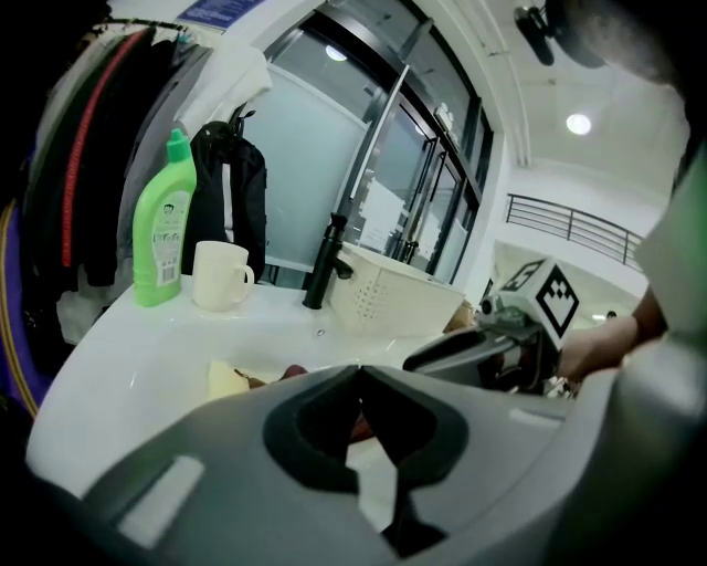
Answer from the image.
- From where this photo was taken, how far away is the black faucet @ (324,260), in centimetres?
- Somewhere near 33.6cm.
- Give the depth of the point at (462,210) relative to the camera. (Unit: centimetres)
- Estimated at 253.0cm.
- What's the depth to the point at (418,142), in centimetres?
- Roughly 137.9cm from the viewpoint.
